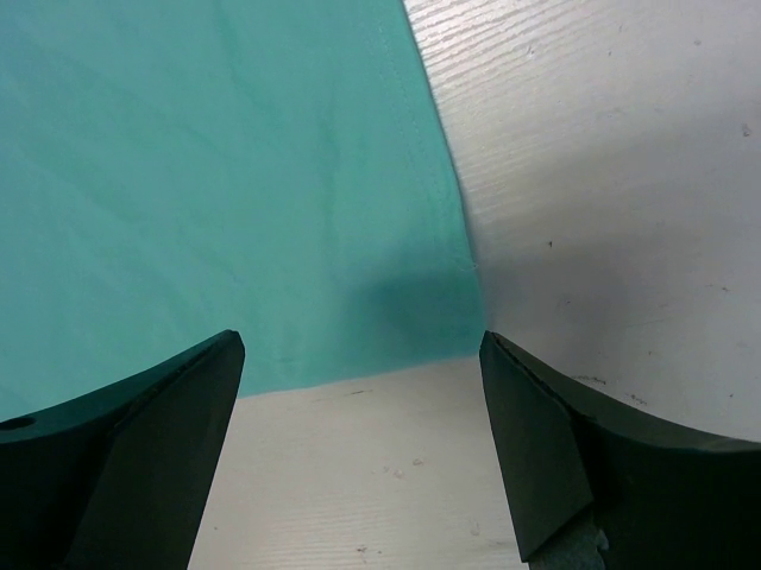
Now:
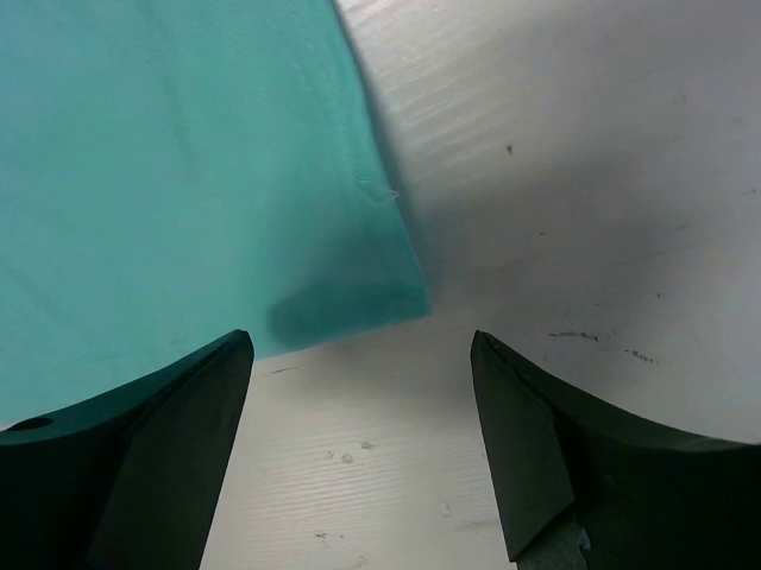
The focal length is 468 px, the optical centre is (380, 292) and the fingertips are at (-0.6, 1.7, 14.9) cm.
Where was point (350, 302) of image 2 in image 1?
[428, 339]
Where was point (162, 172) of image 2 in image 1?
[307, 237]
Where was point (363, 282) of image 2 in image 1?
[441, 324]
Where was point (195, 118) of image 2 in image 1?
[341, 205]
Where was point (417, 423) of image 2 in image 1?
[462, 444]
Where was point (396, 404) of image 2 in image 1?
[447, 426]
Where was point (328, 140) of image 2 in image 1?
[432, 226]
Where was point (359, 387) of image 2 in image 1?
[420, 410]
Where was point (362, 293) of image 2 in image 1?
[439, 330]
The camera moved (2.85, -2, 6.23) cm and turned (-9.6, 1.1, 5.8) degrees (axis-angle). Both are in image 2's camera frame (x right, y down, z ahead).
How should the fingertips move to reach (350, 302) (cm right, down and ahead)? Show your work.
Same point in image 1: (428, 339)
Lens distortion: small
With the camera's turn undone = (428, 339) rotated by (9.6, -1.1, -5.8) degrees = (419, 256)
Parallax in x = 419 - 350 = 69 px
Pixels from centre = 419 - 380 = 39 px
Depth = (focal length · move right - pixels from centre · move ahead) / parallax = (468 · 2.85 - 39 · 6.23) / 69 = (1333.8 - 242.97) / 69 = 1090.83 / 69 = 15.8 cm
Right of the camera = (x - centre x) · depth / focal length = (350 - 380) · 15.8 / 468 = -1.0 cm
Down from the camera = (y - centre y) · depth / focal length = (302 - 292) · 15.8 / 468 = 0.3 cm
Offset = (right, down, depth) - fingertips = (-1.0, 0.3, 15.8) - (-0.6, 1.7, 14.9) = (-0.4, -1.4, 0.9) cm
If I closed now, would that point be between the fingertips? no
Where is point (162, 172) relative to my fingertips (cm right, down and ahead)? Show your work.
Same point in image 1: (307, 237)
Lens distortion: small
With the camera's turn undone = (307, 237) rotated by (9.6, -1.1, -5.8) degrees = (286, 163)
Parallax in x = 286 - 162 = 124 px
Pixels from centre = 286 - 380 = -94 px
Depth = (focal length · move right - pixels from centre · move ahead) / parallax = (468 · 2.85 - (-94) · 6.23) / 124 = (1333.8 - (-585.62)) / 124 = 1919.42 / 124 = 15.5 cm
Right of the camera = (x - centre x) · depth / focal length = (162 - 380) · 15.5 / 468 = -7.2 cm
Down from the camera = (y - centre y) · depth / focal length = (172 - 292) · 15.5 / 468 = -4.0 cm
Offset = (right, down, depth) - fingertips = (-7.2, -4.0, 15.5) - (-0.6, 1.7, 14.9) = (-6.6, -5.7, 0.6) cm
If I closed now, would that point be between the fingertips? no
